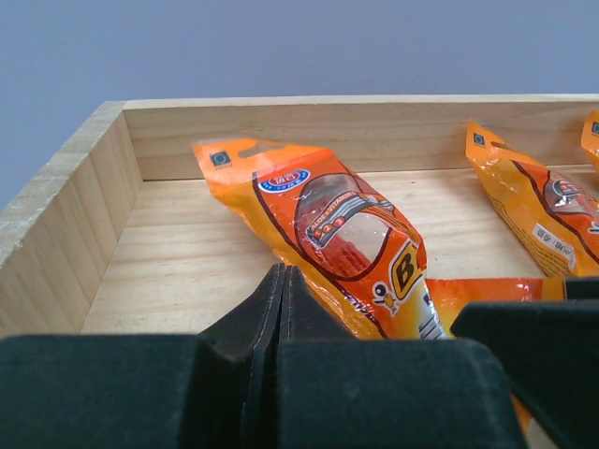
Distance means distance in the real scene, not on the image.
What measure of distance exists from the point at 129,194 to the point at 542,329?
0.696 feet

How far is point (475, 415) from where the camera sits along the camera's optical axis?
29 millimetres

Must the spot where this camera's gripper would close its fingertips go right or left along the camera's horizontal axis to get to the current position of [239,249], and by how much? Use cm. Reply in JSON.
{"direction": "left", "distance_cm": 2.7}

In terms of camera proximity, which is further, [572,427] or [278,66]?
[278,66]

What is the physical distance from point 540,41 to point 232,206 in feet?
1.225

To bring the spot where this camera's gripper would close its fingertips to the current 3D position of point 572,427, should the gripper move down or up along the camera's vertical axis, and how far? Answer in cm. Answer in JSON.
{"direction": "down", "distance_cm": 3.0}

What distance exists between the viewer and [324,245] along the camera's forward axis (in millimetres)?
143

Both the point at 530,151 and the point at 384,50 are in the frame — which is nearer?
the point at 530,151

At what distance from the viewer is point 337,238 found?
0.142 m

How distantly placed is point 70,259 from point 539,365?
0.167m

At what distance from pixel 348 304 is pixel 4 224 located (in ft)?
0.406

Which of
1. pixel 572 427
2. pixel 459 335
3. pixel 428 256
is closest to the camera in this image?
pixel 572 427

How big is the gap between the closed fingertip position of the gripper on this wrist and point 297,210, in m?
0.028

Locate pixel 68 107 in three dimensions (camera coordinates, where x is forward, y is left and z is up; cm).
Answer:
(33.2, 21.3, 11.2)

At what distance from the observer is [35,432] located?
1.14 inches

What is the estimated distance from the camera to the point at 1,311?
0.108 meters

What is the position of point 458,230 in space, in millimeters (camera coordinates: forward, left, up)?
(212, -91, -1)

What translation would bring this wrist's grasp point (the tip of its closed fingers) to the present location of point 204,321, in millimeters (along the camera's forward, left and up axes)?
(7, 35, -21)

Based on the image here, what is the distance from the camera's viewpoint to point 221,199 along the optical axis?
175 millimetres

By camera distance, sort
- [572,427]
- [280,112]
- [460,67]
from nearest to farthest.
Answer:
[572,427] → [280,112] → [460,67]

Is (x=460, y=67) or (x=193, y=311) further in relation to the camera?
(x=460, y=67)

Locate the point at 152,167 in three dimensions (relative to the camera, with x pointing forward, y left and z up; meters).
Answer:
(0.238, 0.098, 0.040)

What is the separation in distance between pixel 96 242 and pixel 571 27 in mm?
457

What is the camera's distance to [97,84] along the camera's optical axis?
324mm

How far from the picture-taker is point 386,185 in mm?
248

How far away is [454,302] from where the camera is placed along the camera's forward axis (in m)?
0.146

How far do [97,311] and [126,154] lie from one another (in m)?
0.099
